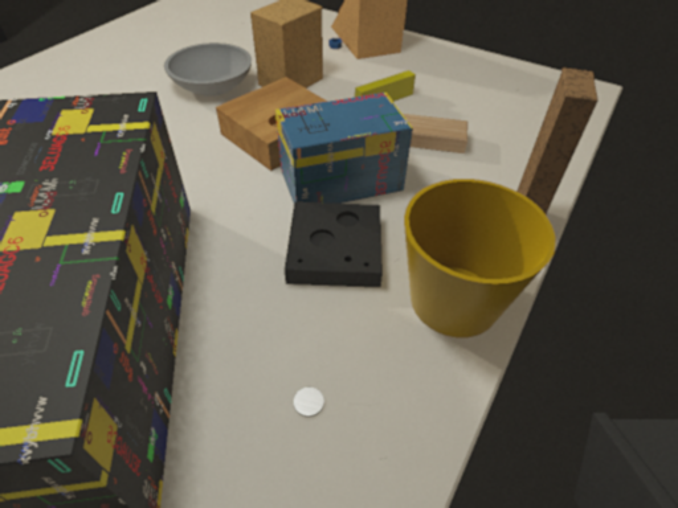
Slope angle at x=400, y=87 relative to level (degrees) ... 89
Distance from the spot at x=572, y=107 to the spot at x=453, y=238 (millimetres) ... 114
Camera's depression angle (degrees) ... 48
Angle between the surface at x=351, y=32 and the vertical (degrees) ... 0
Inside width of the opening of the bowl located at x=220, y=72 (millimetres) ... 87
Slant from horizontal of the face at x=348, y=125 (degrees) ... 0
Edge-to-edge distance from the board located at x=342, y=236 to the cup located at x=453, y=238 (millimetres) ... 19
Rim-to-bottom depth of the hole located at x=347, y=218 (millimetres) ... 5
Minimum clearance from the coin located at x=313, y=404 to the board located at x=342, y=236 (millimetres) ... 82
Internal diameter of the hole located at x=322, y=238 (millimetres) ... 19
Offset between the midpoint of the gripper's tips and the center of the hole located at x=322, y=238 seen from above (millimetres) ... 227
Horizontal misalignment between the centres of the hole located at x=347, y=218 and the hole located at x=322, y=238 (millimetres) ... 29
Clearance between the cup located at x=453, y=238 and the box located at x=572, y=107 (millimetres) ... 45
